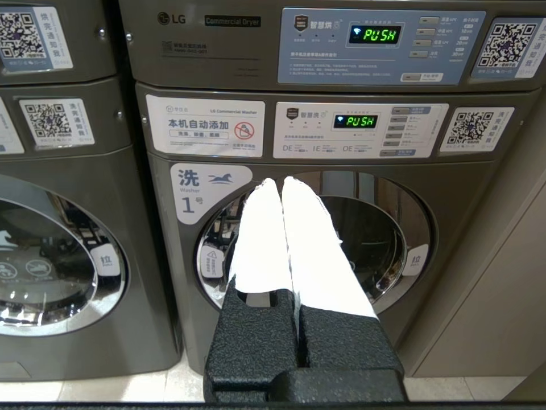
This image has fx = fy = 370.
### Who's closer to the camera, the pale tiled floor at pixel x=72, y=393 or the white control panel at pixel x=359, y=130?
the white control panel

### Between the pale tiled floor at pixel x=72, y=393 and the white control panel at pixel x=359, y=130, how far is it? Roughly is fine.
1146 mm

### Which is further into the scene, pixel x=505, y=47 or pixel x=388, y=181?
pixel x=388, y=181

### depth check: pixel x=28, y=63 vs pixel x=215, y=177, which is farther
pixel x=215, y=177

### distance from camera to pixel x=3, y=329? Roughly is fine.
903 mm

